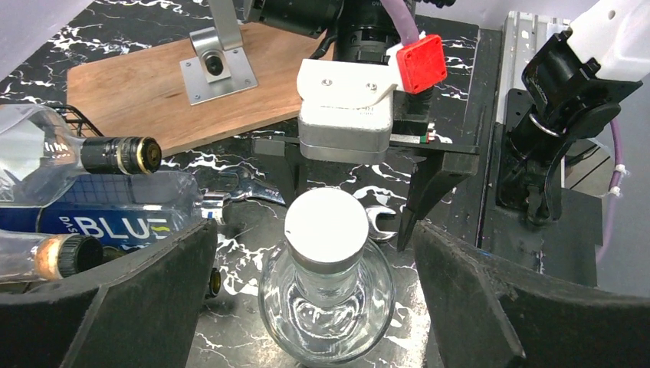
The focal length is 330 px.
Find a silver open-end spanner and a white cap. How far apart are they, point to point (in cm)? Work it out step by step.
Silver open-end spanner: pixel (375, 211), depth ~ 38.5 cm
White cap: pixel (326, 222), depth ~ 12.8 cm
Difference in the image plane ~ 6.5 cm
Depth difference = 38.5 - 12.8 = 25.7 cm
Total distance = sqrt(difference in the image plane**2 + depth difference**2) = sqrt(6.5**2 + 25.7**2) = 26.5 cm
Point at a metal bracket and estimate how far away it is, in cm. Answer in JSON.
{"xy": [218, 72], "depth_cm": 45.7}
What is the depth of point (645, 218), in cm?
37.9
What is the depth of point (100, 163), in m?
0.25
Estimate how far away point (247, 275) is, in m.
0.36
